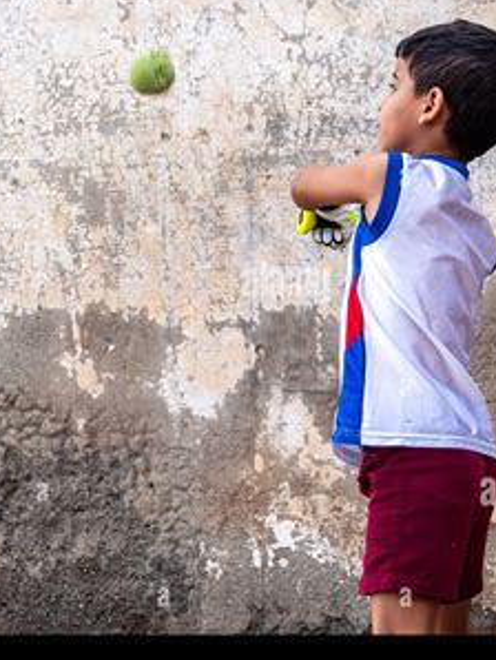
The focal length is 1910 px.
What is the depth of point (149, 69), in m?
4.309
